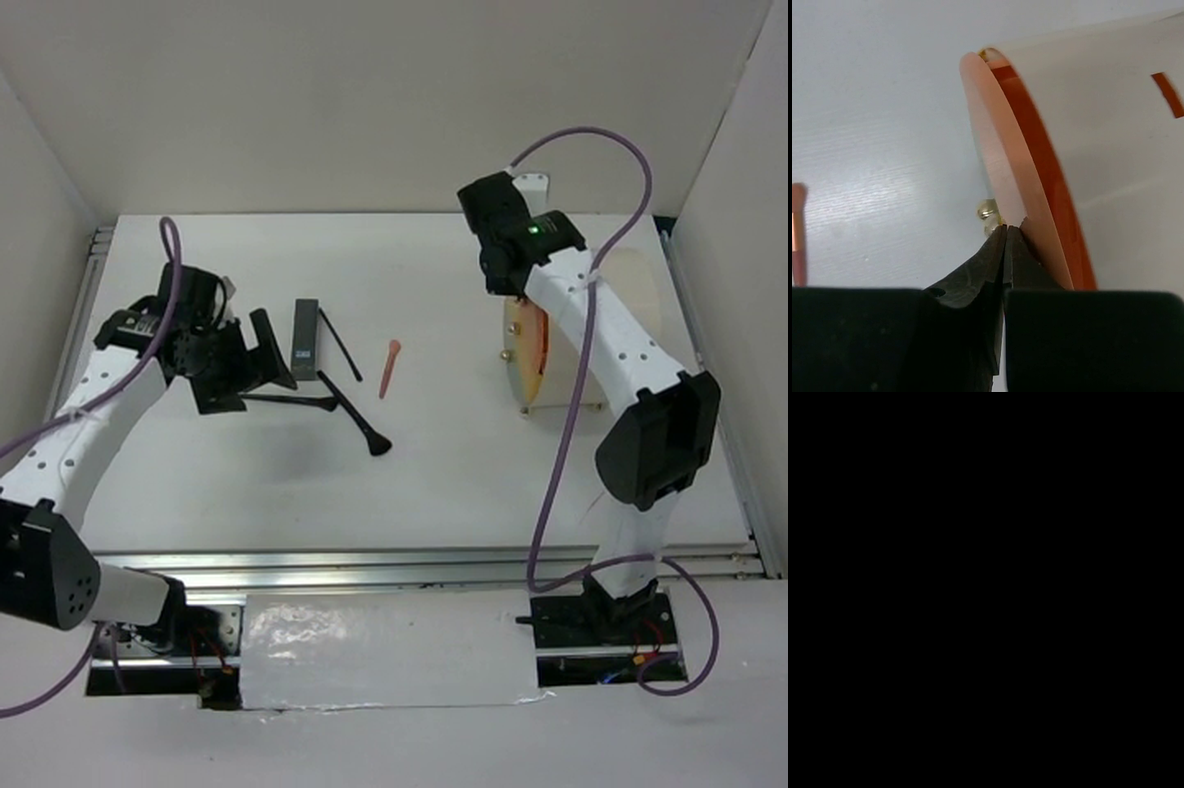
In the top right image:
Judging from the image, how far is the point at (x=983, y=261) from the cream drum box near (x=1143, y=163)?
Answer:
Best guess: 73 mm.
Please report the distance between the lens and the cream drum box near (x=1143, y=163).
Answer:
The depth is 120 mm.
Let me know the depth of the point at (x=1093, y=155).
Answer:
Around 120 mm.
